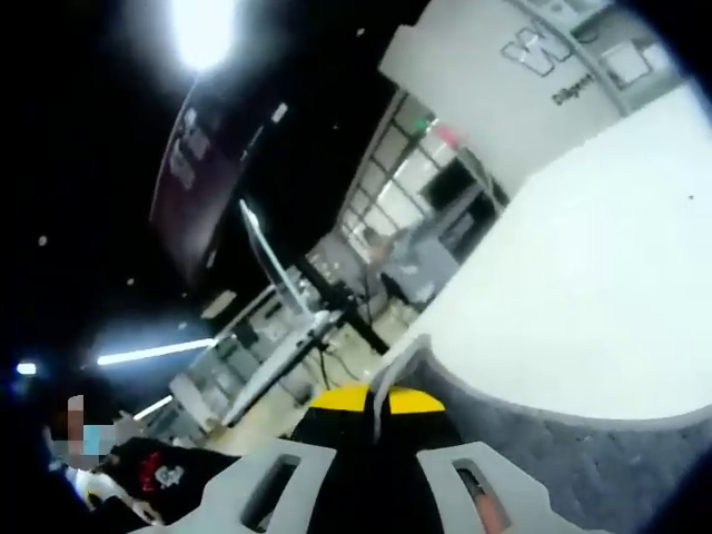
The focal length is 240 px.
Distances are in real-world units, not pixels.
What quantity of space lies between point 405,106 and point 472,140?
1531mm

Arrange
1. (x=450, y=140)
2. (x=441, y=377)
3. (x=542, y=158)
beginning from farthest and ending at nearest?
(x=450, y=140) > (x=542, y=158) > (x=441, y=377)

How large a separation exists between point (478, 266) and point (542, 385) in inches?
12.89

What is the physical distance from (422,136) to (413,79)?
125.6 centimetres

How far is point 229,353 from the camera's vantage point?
385.4 centimetres

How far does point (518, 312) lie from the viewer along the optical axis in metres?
0.221

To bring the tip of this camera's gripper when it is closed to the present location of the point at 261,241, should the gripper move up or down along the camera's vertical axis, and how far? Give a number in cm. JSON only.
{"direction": "up", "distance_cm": 11.4}

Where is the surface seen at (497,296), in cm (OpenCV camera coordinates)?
(17.0, 2.6, 28.4)

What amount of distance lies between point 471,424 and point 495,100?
2647mm

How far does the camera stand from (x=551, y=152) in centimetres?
158.7

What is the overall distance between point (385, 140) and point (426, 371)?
4.218 m

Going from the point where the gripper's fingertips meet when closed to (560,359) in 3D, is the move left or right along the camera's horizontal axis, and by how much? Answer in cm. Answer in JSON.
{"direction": "right", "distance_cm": 13.2}

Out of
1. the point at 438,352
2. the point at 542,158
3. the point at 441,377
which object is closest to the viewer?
the point at 441,377

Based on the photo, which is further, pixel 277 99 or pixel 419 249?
pixel 419 249

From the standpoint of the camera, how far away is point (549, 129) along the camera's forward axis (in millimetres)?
1443

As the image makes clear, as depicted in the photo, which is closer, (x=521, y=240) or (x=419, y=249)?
(x=521, y=240)

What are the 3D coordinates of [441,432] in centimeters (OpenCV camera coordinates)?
(2.4, 5.4, 6.6)

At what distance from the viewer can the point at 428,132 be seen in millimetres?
3041

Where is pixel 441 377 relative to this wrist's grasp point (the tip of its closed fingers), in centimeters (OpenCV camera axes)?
(6.6, 5.5, 10.8)

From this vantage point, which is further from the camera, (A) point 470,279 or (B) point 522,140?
(B) point 522,140

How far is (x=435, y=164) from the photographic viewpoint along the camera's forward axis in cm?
336.4

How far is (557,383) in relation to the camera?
115 millimetres

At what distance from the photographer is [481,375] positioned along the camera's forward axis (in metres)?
0.192

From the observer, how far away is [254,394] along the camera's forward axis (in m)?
0.311

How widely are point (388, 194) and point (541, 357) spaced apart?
15.264ft

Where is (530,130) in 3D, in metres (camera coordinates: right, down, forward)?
(1.567, -1.449, 1.593)

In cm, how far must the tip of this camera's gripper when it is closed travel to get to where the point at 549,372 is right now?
12.3
